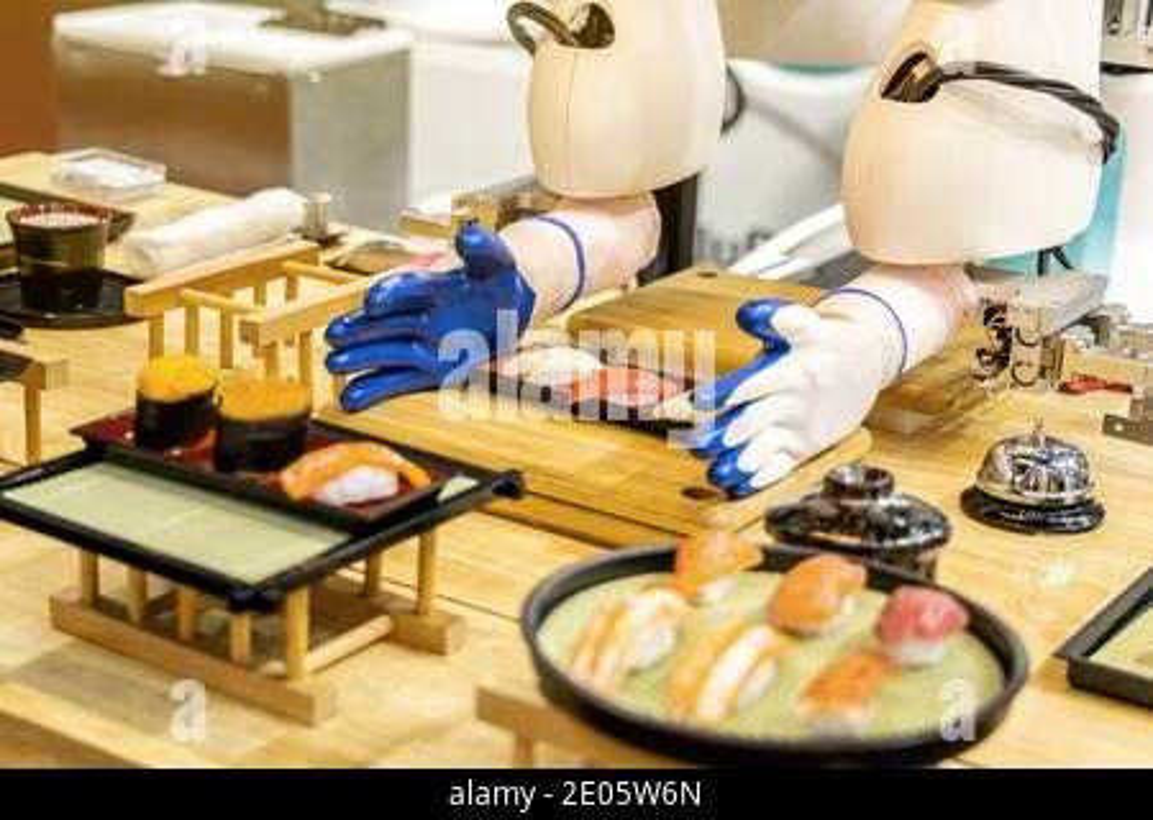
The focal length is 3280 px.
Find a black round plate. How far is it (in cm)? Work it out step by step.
Position in the image: (759, 746)
Opposite edges: (529, 644), (1005, 711)
Apparent size = sqrt((1005 - 529)^2 + (711 - 644)^2) = 481 px
Physical size ≈ 27.6 cm
Depth = focal length * physical size / apparent size = 3280 * 27.6 / 481 = 188.2 cm
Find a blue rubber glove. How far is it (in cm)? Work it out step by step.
Position in the image: (431, 324)
Opposite edges: (331, 372), (518, 272)
Apparent size = sqrt((518 - 331)^2 + (372 - 272)^2) = 212 px
Physical size ≈ 16.3 cm
Depth = focal length * physical size / apparent size = 3280 * 16.3 / 212 = 252.2 cm
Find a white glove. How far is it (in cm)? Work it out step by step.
Position in the image: (821, 370)
Opposite edges: (700, 457), (959, 270)
Apparent size = sqrt((959 - 700)^2 + (457 - 270)^2) = 319 px
Physical size ≈ 23.0 cm
Depth = focal length * physical size / apparent size = 3280 * 23.0 / 319 = 236.5 cm
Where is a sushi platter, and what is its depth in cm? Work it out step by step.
Position in the image: (775, 657)
Opposite edges: (523, 631), (1026, 677)
Apparent size = sqrt((1026 - 523)^2 + (677 - 631)^2) = 505 px
Physical size ≈ 29.7 cm
Depth = focal length * physical size / apparent size = 3280 * 29.7 / 505 = 192.9 cm
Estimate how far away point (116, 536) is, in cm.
206.2
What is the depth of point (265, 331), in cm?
243.6
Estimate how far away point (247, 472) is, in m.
2.121
